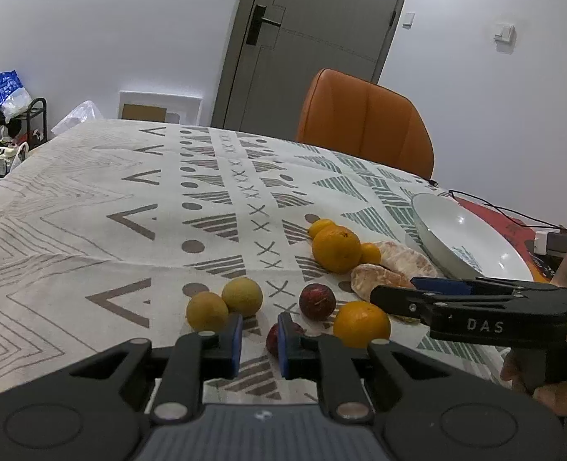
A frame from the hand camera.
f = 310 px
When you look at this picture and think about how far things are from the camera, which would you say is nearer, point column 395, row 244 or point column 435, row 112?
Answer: Point column 395, row 244
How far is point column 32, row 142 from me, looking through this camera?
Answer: 123.0 centimetres
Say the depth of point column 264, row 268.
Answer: 24.6 centimetres
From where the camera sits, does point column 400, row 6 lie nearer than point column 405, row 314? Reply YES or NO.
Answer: NO
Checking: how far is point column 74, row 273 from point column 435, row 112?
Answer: 148.5 centimetres
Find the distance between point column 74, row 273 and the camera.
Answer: 17.6 centimetres
